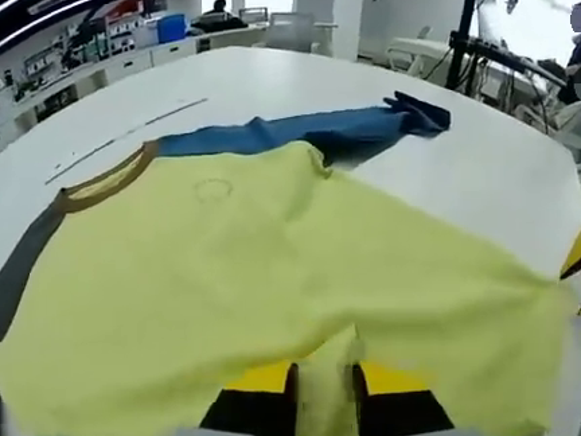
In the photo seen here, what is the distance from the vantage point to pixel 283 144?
27.9 cm

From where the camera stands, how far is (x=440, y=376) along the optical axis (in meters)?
0.110

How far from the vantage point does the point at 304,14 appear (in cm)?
234.4

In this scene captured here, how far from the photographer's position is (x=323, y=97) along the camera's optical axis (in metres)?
0.416

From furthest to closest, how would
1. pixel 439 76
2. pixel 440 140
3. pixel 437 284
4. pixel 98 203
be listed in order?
pixel 439 76
pixel 440 140
pixel 98 203
pixel 437 284

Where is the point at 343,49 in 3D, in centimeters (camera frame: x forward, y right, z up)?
(377.6, 73.6, 262.5)

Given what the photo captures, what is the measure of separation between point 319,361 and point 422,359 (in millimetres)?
53

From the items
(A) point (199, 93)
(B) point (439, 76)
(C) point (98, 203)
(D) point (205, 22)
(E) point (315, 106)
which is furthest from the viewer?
(D) point (205, 22)

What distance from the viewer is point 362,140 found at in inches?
10.57

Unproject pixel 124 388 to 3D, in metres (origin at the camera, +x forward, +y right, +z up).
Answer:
(0.108, -0.089, -0.083)

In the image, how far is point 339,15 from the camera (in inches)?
131.11

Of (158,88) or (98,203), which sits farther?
(158,88)

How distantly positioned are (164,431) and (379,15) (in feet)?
17.735

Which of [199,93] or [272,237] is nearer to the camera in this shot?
[272,237]

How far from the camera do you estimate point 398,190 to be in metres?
0.229

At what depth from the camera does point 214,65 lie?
0.682 metres

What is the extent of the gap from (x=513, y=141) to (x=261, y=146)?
0.386m

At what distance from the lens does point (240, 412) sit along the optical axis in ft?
0.238

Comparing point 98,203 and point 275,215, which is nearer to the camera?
point 275,215

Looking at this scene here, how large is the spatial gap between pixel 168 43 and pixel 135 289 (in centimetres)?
244.6

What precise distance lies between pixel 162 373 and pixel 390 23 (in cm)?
526.5

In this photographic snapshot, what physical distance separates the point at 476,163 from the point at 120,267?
359 mm

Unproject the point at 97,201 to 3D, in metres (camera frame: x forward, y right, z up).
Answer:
(0.230, -0.189, 0.021)
